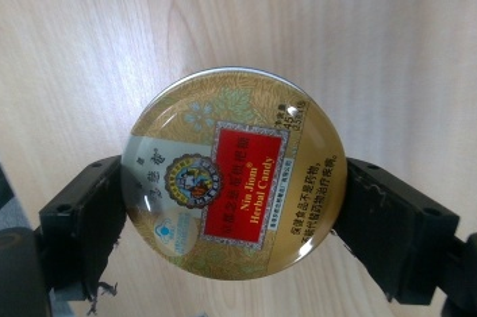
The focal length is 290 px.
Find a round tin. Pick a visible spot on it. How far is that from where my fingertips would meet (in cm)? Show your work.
Where the fingertips would meet: pixel (222, 178), depth ≈ 11.2 cm
Round tin: pixel (234, 167), depth ≈ 8.5 cm
Forward = object depth − fingertip depth = 8.5 − 11.2 = -2.7 cm
Right of the fingertips ≈ 0.1 cm
Down from the fingertips ≈ -0.5 cm
Distance = √(forward² + right² + down²) = √((-2.7)² + 0.1² + (-0.5)²) = 2.7 cm
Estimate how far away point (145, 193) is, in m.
0.090
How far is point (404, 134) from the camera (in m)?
0.161
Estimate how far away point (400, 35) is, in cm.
14.3
